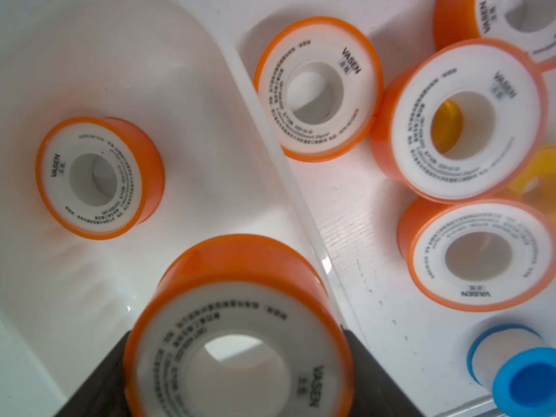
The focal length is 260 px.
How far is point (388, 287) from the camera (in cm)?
18.7
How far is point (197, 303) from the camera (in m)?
0.06
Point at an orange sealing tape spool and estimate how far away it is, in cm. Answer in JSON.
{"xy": [98, 159], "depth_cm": 16.6}
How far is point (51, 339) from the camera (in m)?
0.14
